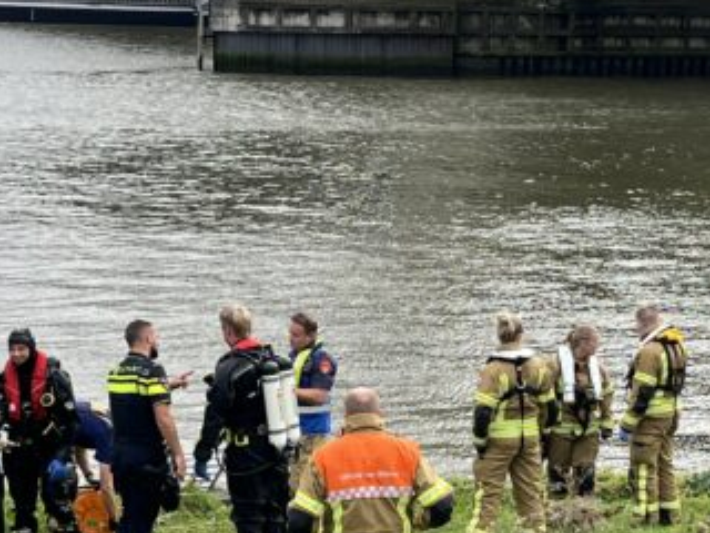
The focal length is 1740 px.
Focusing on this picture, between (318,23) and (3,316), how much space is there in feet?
156

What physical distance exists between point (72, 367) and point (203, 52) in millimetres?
57197

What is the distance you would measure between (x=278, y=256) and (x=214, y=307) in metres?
4.25

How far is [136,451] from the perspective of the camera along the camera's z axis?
1057 centimetres

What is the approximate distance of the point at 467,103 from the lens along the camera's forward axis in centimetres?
5626

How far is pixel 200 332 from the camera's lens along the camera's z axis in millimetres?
21202

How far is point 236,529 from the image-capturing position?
11241 millimetres

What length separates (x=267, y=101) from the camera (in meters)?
56.4

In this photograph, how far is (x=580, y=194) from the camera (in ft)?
114

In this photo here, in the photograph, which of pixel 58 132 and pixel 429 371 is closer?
pixel 429 371

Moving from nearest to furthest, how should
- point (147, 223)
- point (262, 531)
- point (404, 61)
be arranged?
point (262, 531)
point (147, 223)
point (404, 61)

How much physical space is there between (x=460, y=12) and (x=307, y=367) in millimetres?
57787

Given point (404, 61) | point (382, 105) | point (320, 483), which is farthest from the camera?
point (404, 61)

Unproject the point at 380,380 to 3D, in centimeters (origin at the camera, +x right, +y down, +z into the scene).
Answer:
(28, 124, 1878)

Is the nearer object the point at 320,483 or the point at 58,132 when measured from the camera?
the point at 320,483

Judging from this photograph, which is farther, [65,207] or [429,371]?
[65,207]

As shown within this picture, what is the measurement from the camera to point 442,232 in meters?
29.7

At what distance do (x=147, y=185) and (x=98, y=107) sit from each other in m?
20.7

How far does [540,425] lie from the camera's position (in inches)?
454

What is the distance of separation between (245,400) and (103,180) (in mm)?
25798

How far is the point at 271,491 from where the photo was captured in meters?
10.9

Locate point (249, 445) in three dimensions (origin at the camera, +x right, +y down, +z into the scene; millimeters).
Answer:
(-651, 1105, 10746)

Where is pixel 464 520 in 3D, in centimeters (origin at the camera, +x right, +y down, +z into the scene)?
(80, 185, 1263)
